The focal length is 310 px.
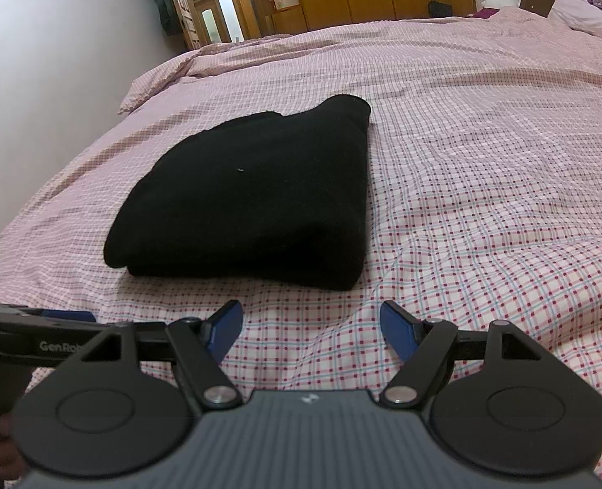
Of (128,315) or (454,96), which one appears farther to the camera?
(454,96)

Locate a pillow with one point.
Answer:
(588,9)

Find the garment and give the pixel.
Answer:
(257, 192)

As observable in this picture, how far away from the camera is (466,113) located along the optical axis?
1.013ft

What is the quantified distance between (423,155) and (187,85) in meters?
1.142

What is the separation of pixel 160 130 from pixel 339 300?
2.015 ft

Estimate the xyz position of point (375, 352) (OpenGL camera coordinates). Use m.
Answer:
(0.035, -0.052, -0.138)

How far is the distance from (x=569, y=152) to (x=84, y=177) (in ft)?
2.757

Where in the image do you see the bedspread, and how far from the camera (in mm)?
[492,162], 225 mm

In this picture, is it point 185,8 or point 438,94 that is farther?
point 185,8

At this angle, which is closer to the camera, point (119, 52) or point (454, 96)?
point (454, 96)

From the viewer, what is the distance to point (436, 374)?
0.065 metres

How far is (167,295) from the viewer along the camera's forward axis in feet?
0.695

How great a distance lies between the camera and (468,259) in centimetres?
16.5

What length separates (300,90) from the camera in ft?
1.736

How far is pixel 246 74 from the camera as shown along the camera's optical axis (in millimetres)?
853

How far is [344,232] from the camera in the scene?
0.569 ft

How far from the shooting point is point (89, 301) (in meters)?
0.238

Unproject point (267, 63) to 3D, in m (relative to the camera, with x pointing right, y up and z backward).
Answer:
(-0.122, 0.624, -0.933)

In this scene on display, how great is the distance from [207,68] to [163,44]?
2423 mm
